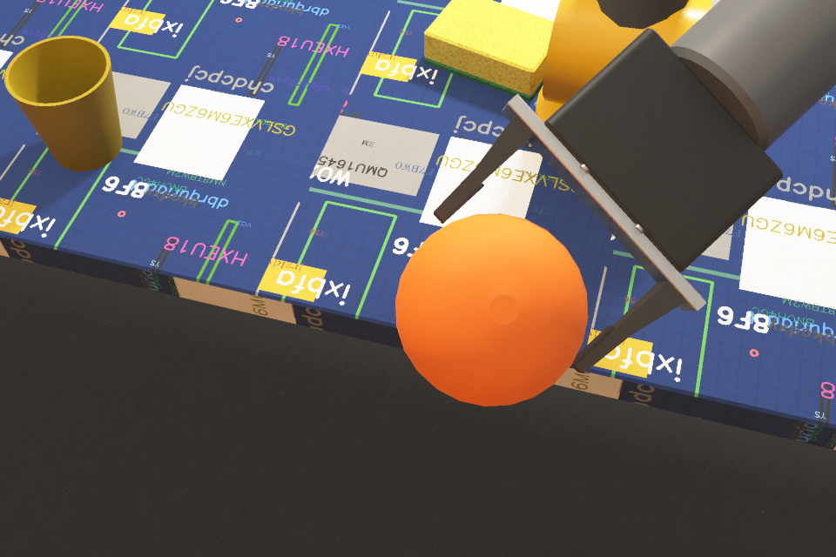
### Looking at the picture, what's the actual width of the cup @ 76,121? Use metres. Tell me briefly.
The width across the cup @ 76,121 works out to 0.073 meters.

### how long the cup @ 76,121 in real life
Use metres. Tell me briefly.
From one end to the other, the cup @ 76,121 is roughly 0.104 meters.

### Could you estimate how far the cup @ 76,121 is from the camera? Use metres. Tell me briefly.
The cup @ 76,121 has a depth from the camera of 0.764 meters.

